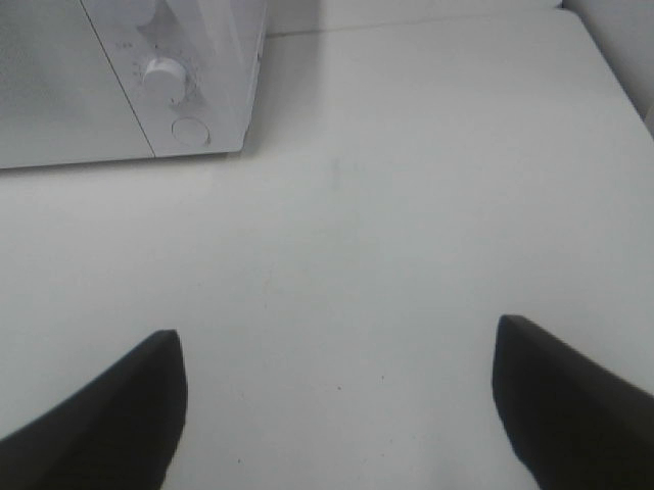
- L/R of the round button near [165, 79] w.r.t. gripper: Left
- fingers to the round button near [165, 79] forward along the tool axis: 362 mm
